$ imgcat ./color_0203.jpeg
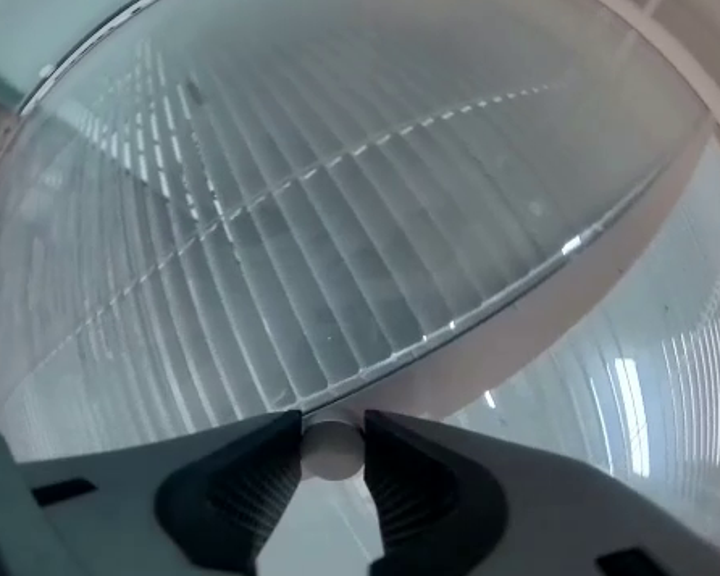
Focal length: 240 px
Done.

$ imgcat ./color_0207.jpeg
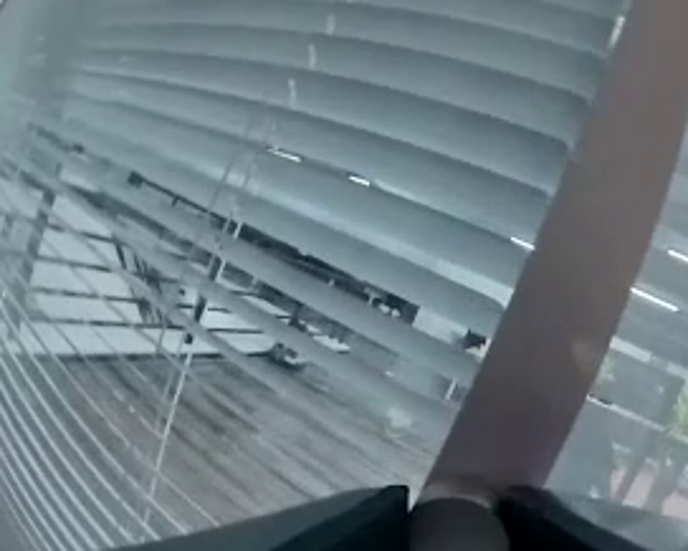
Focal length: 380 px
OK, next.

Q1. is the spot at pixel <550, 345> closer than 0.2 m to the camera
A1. Yes.

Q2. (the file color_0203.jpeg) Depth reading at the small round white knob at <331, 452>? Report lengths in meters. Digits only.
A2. 0.104

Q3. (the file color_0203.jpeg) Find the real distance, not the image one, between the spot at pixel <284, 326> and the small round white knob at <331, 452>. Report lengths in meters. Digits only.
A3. 0.083

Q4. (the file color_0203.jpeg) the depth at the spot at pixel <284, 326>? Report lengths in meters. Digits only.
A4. 0.155

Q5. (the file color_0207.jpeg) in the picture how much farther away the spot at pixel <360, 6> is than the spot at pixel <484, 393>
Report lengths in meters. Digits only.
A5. 0.084

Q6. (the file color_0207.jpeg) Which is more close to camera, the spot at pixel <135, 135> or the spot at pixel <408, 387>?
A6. spot at pixel <408, 387>

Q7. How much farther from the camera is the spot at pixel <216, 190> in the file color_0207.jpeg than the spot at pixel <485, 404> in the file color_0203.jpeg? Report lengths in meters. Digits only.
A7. 0.068

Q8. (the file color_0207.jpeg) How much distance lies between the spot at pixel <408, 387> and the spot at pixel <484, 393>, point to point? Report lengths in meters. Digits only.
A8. 0.055

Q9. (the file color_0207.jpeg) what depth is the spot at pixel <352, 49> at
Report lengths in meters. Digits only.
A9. 0.178

